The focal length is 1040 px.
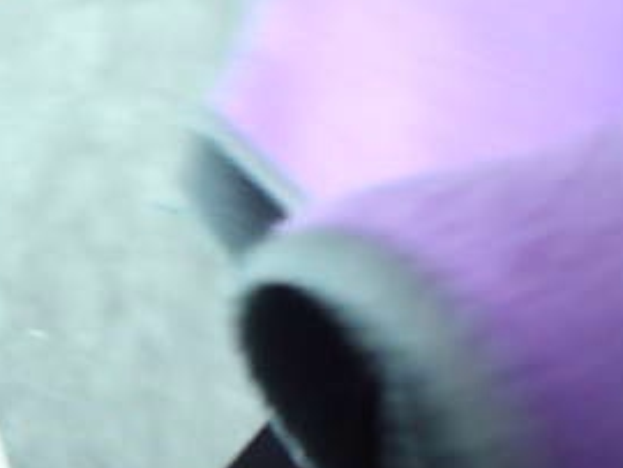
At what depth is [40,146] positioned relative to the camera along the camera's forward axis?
361 millimetres

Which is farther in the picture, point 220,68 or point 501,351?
point 220,68

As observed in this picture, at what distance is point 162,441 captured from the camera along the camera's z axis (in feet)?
0.92

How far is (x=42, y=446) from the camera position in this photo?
33.4 centimetres

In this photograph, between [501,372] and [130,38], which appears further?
[130,38]

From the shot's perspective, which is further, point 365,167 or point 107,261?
point 107,261

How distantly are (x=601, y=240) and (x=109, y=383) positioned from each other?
23.5cm

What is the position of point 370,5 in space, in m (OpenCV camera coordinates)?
(0.012, -0.047, 0.212)

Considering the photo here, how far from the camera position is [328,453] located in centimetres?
9.3

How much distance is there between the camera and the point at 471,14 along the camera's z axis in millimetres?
192

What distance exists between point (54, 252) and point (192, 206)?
0.10m

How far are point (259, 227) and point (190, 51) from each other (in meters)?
0.07

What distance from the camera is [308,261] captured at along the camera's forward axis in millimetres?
85

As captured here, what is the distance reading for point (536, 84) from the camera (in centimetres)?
18.0

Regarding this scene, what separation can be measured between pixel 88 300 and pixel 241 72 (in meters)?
0.11

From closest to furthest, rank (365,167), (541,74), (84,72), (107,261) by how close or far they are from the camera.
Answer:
(541,74) → (365,167) → (107,261) → (84,72)

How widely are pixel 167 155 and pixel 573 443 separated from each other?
22.2cm

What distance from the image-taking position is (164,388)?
281mm

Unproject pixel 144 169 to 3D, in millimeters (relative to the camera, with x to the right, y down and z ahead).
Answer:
(-48, -19, 302)

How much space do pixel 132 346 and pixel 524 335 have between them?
22.7 cm

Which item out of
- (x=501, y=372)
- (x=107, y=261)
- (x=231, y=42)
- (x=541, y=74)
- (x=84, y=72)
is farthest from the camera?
(x=84, y=72)

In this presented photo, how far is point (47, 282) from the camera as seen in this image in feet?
1.13

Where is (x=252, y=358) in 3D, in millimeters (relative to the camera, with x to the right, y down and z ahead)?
(-5, 11, 96)
